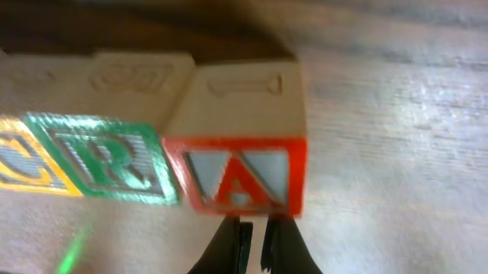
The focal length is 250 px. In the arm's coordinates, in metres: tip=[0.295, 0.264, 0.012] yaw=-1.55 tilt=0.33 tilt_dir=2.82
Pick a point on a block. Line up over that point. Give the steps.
Block: pixel (238, 174)
Going straight down, the gripper lands at: (246, 184)
Offset right in the picture ≈ 0.001 m
Offset up in the picture ≈ 0.045 m
Picture right, in the arm's axes = (cos(yaw), sin(yaw)) = (cos(-1.55), sin(-1.55)) = (0.021, -1.000)
Picture up, in the arm's axes = (-sin(yaw), cos(yaw)) = (1.000, 0.021)
Move = offset right * picture right + offset up * picture up = 0.001 * (0.021, -1.000) + 0.045 * (1.000, 0.021) = (0.045, 0.000) m
New position = tip + move = (0.295, 0.264) + (0.045, 0.000) = (0.340, 0.264) m
Length of the move = sqrt(0.045^2 + 0.000^2) = 0.045 m
Lined up to begin with (within 0.02 m)? 0.045 >= 0.02, so no
